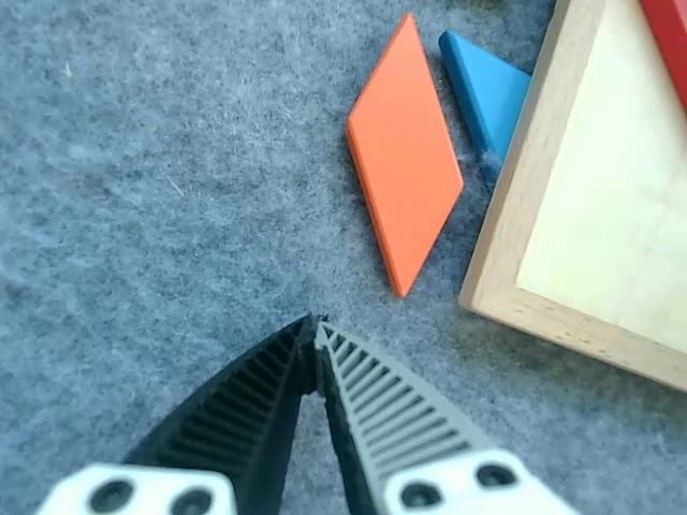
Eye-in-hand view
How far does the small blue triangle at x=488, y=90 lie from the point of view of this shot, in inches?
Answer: Approximately 5.1in.
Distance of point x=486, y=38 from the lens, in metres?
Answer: Roughly 0.138m.
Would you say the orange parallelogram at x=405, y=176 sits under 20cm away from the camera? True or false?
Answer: True.
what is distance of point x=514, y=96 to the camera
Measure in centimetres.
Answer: About 13.1cm from the camera.
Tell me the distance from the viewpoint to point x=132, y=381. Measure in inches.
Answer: It's roughly 5.0in from the lens.
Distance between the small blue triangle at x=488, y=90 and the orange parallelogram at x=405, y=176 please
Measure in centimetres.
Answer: About 3.3cm apart.
